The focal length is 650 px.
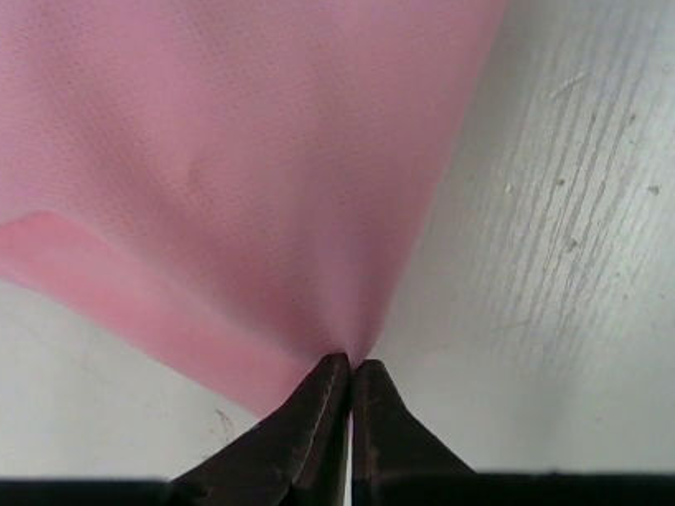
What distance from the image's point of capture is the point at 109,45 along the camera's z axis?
159 millimetres

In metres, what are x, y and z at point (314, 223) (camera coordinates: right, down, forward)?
(-0.006, -0.007, 0.166)

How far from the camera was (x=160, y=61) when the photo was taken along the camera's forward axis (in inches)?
6.29

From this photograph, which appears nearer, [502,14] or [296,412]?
[296,412]

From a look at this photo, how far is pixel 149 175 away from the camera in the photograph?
0.535 ft

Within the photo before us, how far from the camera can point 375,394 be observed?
115mm

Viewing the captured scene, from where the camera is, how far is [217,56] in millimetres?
159

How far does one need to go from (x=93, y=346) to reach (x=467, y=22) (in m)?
0.139

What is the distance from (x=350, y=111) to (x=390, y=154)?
0.57 inches

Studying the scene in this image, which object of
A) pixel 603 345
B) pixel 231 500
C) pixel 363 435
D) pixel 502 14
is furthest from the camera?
pixel 603 345

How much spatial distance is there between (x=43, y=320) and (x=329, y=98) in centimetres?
10.9

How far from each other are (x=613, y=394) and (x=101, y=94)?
6.29 inches

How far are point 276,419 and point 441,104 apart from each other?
94mm

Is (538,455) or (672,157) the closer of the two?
(672,157)

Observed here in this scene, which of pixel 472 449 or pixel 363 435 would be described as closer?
pixel 363 435

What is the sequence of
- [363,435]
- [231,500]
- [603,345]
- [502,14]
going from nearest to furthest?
1. [231,500]
2. [363,435]
3. [502,14]
4. [603,345]

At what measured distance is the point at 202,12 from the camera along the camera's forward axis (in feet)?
0.514

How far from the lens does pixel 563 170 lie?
6.59 inches

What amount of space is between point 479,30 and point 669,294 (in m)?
0.088

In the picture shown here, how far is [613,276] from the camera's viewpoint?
0.173 m

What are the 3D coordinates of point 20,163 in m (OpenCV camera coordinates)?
(-0.078, -0.022, 0.165)

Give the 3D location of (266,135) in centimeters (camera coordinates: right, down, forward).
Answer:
(-1.7, -2.9, 16.3)

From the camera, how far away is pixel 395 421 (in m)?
0.100
